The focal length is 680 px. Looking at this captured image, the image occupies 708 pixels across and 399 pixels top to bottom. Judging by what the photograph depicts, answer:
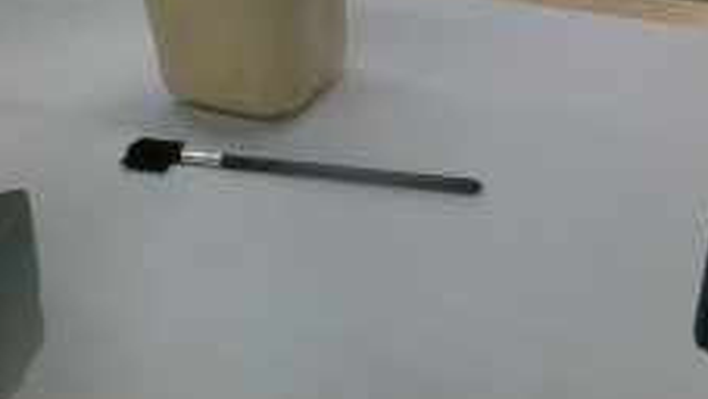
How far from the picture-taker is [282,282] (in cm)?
24.5

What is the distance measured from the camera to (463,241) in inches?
10.25

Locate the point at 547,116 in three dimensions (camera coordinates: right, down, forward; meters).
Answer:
(0.092, -0.040, 0.331)

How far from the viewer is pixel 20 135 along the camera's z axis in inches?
13.11

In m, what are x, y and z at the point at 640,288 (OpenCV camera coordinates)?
(0.097, 0.030, 0.239)

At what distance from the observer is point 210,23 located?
305 millimetres

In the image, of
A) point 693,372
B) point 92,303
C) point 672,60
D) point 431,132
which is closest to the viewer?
point 693,372

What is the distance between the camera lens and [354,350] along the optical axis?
21.9 cm

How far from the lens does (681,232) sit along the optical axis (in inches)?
10.26

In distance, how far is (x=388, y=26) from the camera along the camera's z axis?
1.398 feet

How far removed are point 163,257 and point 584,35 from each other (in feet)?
0.928

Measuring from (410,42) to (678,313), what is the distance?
233 millimetres

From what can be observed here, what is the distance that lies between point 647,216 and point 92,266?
21.3cm

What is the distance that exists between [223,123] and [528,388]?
0.200 meters

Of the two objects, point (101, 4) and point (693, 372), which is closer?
point (693, 372)

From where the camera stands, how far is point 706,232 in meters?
0.260

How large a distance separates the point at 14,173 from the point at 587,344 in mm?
255

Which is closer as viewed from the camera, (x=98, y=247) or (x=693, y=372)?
(x=693, y=372)

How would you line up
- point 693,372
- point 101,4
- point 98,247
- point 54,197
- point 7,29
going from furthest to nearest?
1. point 101,4
2. point 7,29
3. point 54,197
4. point 98,247
5. point 693,372

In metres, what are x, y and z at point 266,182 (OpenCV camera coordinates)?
(-0.039, -0.008, 0.295)

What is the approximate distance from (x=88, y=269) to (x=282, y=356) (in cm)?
8.8

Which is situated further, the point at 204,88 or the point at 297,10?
the point at 204,88

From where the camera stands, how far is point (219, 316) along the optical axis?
232 mm
